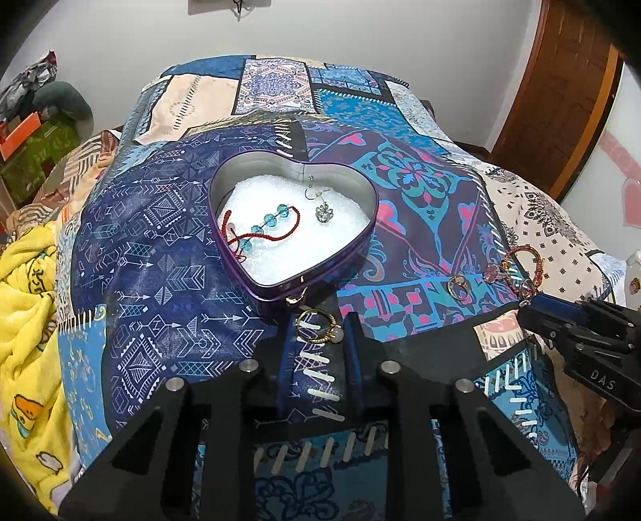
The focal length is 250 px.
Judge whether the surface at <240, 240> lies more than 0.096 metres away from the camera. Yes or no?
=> yes
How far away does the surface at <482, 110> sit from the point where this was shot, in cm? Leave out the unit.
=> 137.4
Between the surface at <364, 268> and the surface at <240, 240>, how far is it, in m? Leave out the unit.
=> 0.077
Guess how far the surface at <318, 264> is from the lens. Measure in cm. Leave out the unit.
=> 11.0
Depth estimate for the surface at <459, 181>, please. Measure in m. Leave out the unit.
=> 0.211
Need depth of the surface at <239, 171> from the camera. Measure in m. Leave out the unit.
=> 0.147
